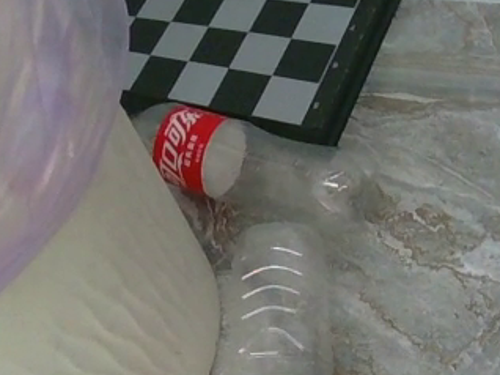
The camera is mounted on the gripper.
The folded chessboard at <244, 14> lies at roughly 52.8 centimeters from the camera.
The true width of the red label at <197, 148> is 6.8 centimeters.
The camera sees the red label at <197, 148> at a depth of 44.7 centimeters.
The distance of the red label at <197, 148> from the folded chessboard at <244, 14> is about 15.3 centimeters.
